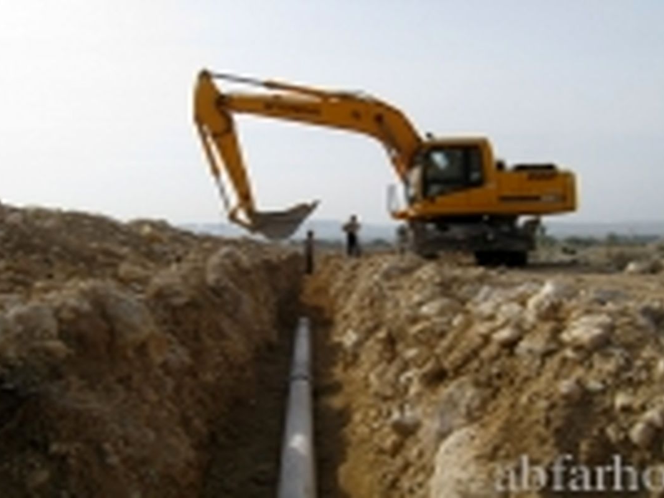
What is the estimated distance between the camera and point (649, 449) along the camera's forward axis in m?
5.04

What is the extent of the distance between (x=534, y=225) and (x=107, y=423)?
11.9 meters

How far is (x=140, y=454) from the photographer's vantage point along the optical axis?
6.29 metres

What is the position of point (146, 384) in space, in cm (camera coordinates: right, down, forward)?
(-165, 121, 748)

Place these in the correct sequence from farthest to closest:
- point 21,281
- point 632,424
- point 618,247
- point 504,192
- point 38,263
point 618,247
point 504,192
point 38,263
point 21,281
point 632,424

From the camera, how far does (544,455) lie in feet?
17.9

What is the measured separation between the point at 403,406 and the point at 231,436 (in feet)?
7.14

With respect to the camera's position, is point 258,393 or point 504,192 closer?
point 258,393

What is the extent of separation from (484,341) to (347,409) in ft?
10.6

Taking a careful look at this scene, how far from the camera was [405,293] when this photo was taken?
11.0 metres

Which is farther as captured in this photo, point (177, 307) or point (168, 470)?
point (177, 307)

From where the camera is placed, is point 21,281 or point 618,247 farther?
point 618,247

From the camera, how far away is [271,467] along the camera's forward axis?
8.34 metres

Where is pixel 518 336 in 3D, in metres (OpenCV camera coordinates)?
(1.50, 0.70, 6.77)

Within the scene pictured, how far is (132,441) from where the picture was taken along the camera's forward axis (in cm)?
630

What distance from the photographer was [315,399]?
10.9m

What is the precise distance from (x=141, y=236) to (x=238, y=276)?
14.3ft

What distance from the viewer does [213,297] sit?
12.1 m

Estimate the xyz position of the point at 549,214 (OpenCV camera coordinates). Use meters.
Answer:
(4.29, -0.68, 16.62)

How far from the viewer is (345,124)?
17.7 m

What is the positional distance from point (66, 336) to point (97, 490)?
1603 millimetres

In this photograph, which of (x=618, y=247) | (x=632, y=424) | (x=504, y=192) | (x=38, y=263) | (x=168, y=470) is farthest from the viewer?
(x=618, y=247)

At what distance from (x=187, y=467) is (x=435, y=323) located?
2.98 m
